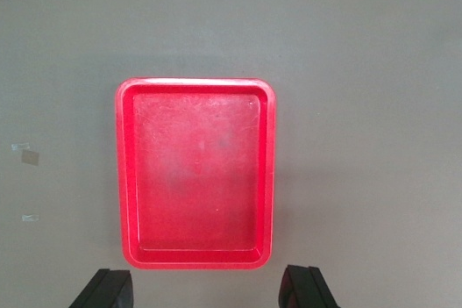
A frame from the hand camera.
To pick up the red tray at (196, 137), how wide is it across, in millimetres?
263 millimetres.
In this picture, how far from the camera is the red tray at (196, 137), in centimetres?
59.4 centimetres.
